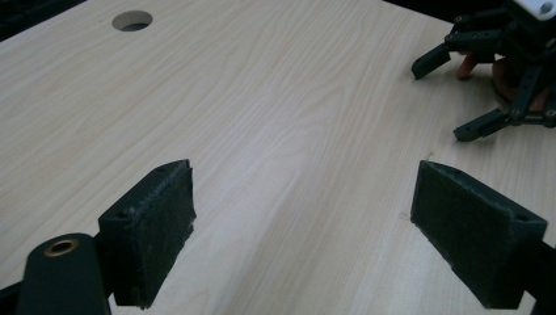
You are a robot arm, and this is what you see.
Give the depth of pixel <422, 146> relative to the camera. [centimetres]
27.6
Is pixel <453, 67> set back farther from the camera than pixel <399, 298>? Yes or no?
Yes
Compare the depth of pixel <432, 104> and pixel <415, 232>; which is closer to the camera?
pixel <415, 232>
